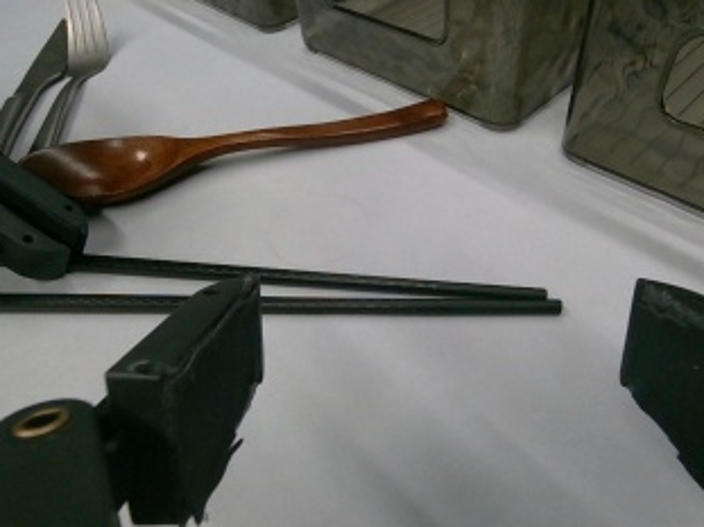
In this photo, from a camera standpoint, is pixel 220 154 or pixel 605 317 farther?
pixel 220 154

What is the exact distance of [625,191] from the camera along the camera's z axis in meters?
0.178

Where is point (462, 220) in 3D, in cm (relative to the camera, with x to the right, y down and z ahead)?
(4.2, -1.6, 18.1)

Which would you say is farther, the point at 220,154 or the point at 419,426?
the point at 220,154

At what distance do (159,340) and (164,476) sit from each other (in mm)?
19

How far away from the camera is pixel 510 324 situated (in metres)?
0.148

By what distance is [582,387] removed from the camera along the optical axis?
0.429 feet

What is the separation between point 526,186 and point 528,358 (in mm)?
77

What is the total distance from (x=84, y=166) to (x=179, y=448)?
0.185 metres

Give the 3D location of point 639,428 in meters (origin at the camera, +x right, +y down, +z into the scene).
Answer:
(0.075, 0.043, 0.121)

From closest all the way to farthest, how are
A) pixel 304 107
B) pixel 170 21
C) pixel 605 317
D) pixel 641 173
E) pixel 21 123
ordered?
pixel 605 317, pixel 641 173, pixel 304 107, pixel 21 123, pixel 170 21

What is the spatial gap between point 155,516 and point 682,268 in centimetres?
16.1

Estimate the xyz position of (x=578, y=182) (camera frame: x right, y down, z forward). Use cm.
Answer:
(8.9, -3.2, 18.5)

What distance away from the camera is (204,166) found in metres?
0.229

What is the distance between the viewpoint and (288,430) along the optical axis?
5.43 inches

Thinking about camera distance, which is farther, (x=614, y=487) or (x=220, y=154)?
(x=220, y=154)

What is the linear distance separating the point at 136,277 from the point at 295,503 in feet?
0.349

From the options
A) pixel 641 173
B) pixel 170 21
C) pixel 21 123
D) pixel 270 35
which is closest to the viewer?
pixel 641 173

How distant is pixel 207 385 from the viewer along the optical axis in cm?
7.4

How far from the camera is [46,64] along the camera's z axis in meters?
0.319

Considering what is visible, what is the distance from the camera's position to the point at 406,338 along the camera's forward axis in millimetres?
152

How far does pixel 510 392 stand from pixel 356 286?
6.2 centimetres

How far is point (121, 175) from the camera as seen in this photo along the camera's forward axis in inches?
8.39
